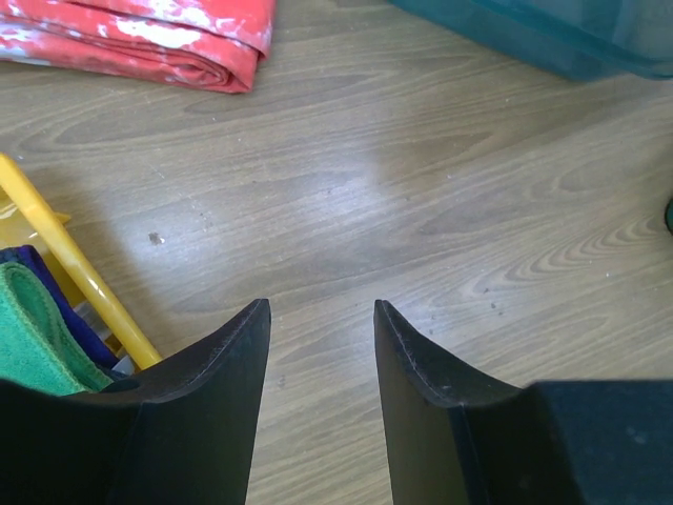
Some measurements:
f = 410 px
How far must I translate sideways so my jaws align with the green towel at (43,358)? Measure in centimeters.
12.3 left

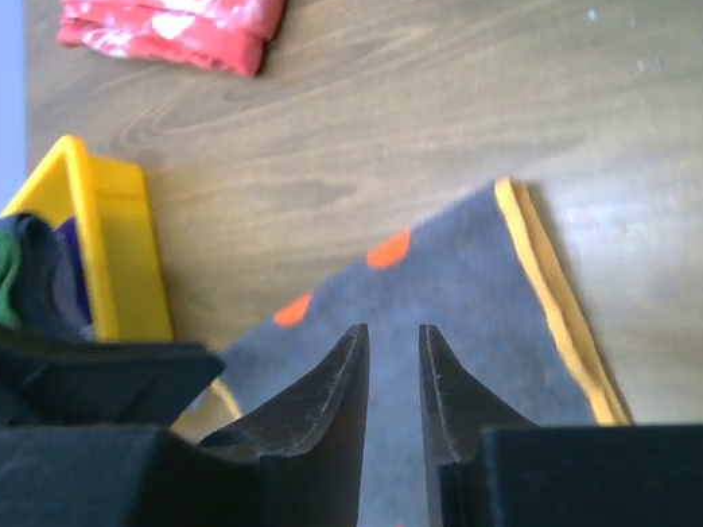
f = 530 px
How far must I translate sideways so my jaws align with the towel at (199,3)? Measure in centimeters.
12.8 left

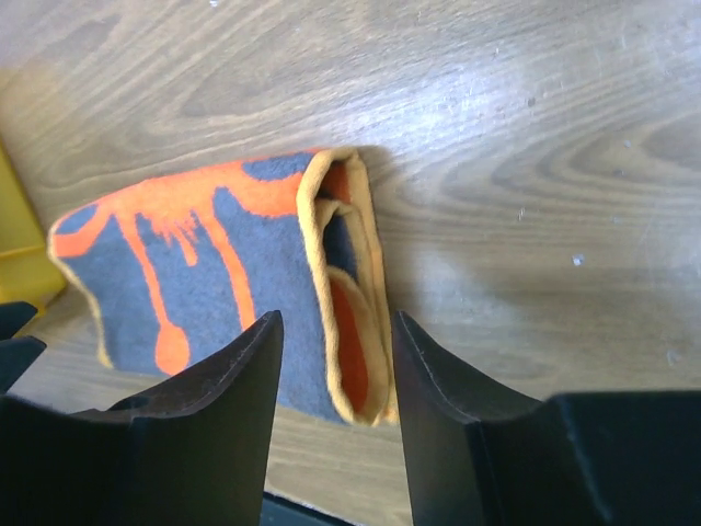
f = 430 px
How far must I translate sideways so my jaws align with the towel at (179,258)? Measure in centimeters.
9.5 left

